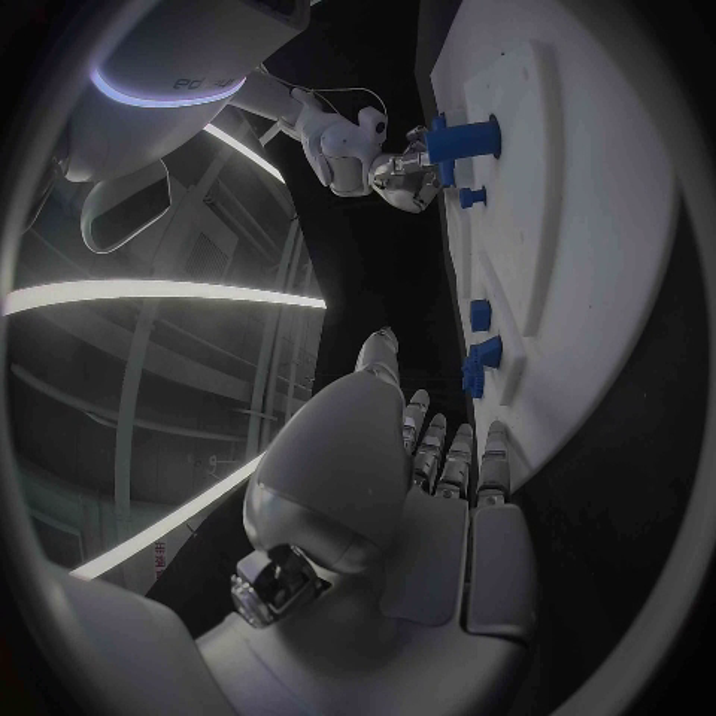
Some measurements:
From the viewpoint of this shot, is pixel (491,182) under 0.05 m away? no
If I'm looking through this camera, how far away is pixel (220,327)? Answer in meters. 2.196
camera to pixel (318,214) distance pls
Answer in meters. 1.283
Judging from the image, how far is pixel (482,373) from pixel (318,214)? Answer in meters. 1.434
